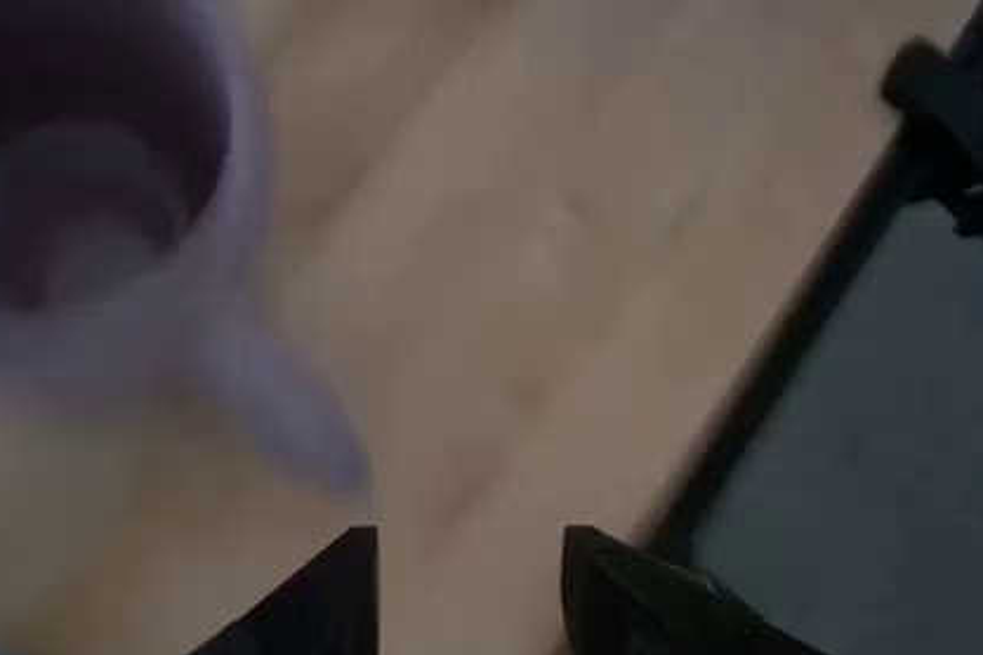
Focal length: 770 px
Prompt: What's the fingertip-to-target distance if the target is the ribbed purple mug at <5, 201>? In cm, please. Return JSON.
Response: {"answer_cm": 17.1}

